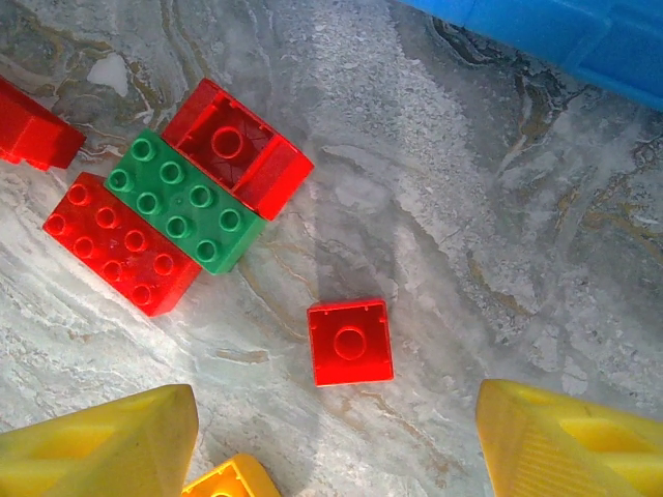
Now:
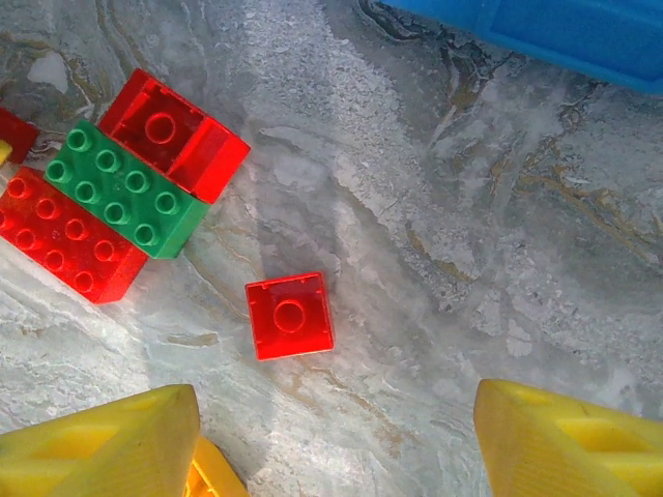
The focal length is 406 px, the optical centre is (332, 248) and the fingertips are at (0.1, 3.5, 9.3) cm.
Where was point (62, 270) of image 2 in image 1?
[119, 281]
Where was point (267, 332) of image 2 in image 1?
[326, 358]
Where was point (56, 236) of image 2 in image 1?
[114, 246]
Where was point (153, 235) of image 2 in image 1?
[215, 252]
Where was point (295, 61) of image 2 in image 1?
[363, 79]
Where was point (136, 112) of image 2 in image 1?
[203, 124]
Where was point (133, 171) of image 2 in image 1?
[197, 185]
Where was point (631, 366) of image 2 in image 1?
out of view
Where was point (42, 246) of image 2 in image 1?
[100, 256]
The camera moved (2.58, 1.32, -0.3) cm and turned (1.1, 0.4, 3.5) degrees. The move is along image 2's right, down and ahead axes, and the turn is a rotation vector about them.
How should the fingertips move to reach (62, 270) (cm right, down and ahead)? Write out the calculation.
In image 1: (119, 281)
Lens distortion: small
Corrected for the turn = (119, 281) rotated by (-1.1, -0.4, -3.5) degrees = (118, 302)
Disparity in x = 118 - 62 = 56 px
Pixels from centre = 118 - 332 = -214 px
Depth = (focal length * move right - pixels from centre * move ahead) / disparity = (406 * 2.58 - (-214) * (-0.3)) / 56 = (1047.48 - 64.2) / 56 = 983.28 / 56 = 17.6 cm
Right of the camera ≈ -11.9 cm
Down from the camera ≈ 0.9 cm
From the fingertips = (right, down, depth) - fingertips = (-11.9, 0.9, 17.6) - (0.1, 3.5, 9.3) = (-12.0, -2.6, 8.3) cm
Between the fingers? no
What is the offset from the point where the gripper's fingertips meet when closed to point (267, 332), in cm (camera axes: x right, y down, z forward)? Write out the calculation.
In image 1: (326, 358)
Lens distortion: small
Corrected for the turn = (326, 358) rotated by (-1.1, -0.4, -3.5) degrees = (330, 367)
Disparity in x = 330 - 267 = 63 px
Pixels from centre = 330 - 332 = -2 px
Depth = (focal length * move right - pixels from centre * move ahead) / disparity = (406 * 2.58 - (-2) * (-0.3)) / 63 = (1047.48 - 0.6) / 63 = 1046.88 / 63 = 16.6 cm
Right of the camera = (x - centre x) * depth / focal length = (267 - 332) * 16.6 / 406 = -2.7 cm
Down from the camera = (y - centre y) * depth / focal length = (332 - 248) * 16.6 / 406 = 3.4 cm
From the fingertips = (right, down, depth) - fingertips = (-2.7, 3.4, 16.6) - (0.1, 3.5, 9.3) = (-2.8, -0.1, 7.3) cm
Between the fingers? no
